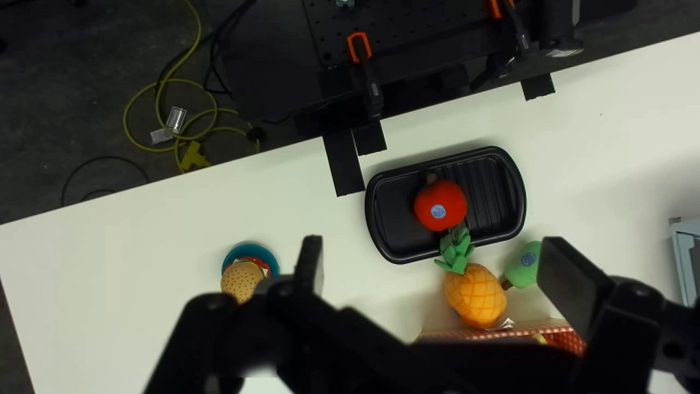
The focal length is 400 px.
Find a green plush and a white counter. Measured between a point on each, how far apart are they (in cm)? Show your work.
Green plush: at (523, 266), depth ≈ 62.8 cm
White counter: at (136, 213), depth ≈ 68.4 cm
Difference across the image ≈ 64.0 cm
Depth difference = 68.4 - 62.8 = 5.6 cm
Total distance = √(difference across the image² + depth difference²) = √(64.0² + 5.6²) = 64.2 cm
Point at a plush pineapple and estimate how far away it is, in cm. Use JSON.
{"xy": [475, 296], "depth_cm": 59.8}
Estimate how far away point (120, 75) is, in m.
1.50
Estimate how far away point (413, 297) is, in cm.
68.0
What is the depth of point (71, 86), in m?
1.51
